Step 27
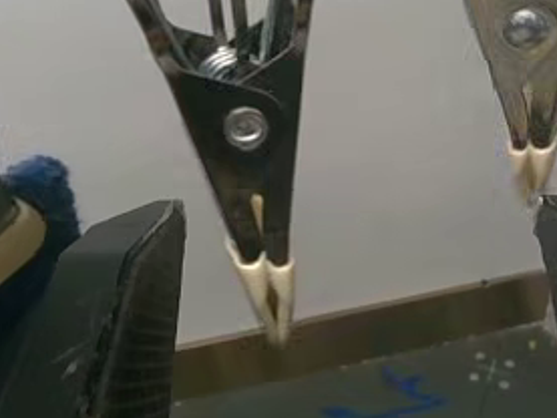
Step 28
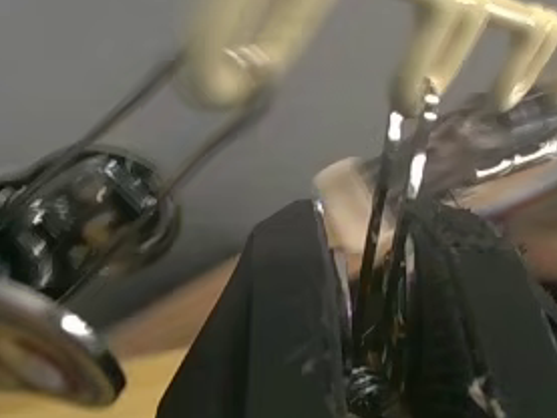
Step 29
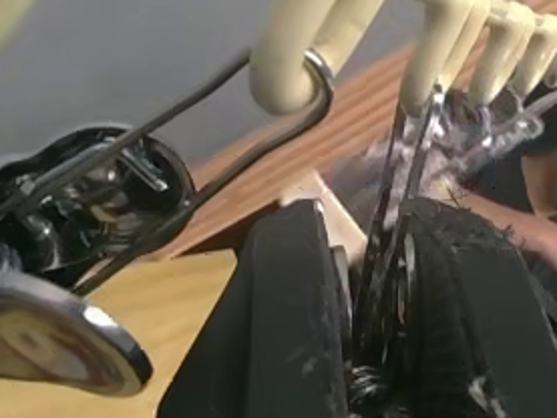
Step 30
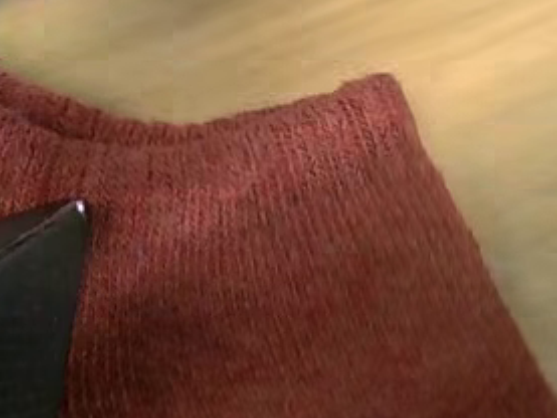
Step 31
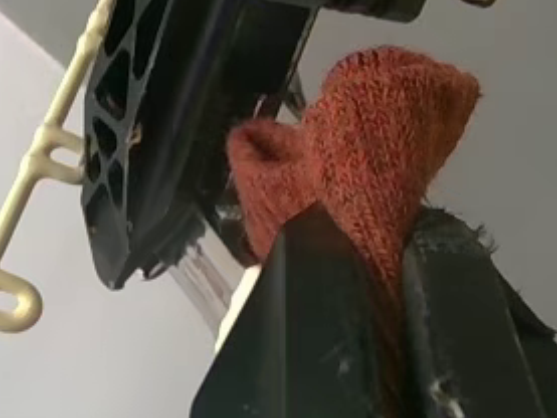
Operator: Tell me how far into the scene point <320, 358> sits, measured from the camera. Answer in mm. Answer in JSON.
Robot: {"result_mm": 67}
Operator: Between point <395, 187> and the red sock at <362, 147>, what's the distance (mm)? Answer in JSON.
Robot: {"result_mm": 6}
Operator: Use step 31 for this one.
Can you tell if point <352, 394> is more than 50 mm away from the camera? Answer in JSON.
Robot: {"result": true}
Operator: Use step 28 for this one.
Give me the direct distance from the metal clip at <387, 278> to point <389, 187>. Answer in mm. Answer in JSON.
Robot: {"result_mm": 11}
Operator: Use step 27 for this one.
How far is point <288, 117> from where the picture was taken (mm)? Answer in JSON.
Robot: {"result_mm": 148}
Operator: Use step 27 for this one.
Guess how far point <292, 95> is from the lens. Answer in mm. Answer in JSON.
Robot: {"result_mm": 146}
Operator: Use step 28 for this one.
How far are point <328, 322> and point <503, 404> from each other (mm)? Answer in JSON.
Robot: {"result_mm": 17}
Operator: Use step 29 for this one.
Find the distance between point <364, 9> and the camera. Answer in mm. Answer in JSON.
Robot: {"result_mm": 86}
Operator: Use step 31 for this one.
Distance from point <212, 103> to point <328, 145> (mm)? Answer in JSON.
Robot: {"result_mm": 50}
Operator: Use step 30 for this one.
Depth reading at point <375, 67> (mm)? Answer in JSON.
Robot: {"result_mm": 120}
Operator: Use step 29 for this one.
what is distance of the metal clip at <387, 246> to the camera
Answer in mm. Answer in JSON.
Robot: {"result_mm": 90}
